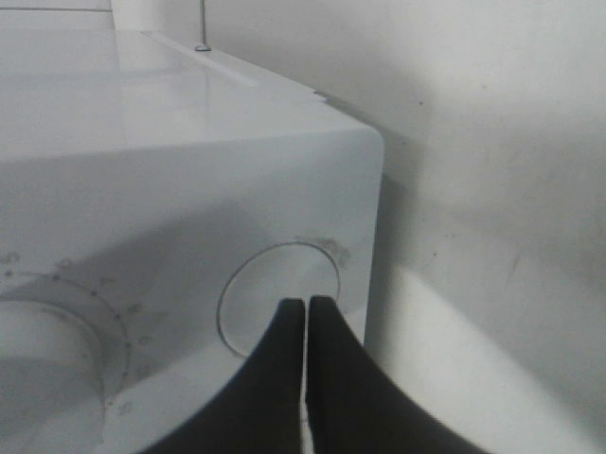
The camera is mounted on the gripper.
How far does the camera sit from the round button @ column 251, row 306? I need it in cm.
Depth: 13.0cm.

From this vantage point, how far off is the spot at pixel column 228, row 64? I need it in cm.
Around 23.1cm.

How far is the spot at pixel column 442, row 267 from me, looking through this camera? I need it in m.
Approximately 0.135m.

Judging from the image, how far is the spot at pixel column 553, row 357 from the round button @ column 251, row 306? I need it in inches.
Roughly 2.9in.

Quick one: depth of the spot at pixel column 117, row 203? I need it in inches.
Its depth is about 4.1in.

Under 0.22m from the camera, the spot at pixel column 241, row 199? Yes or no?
Yes

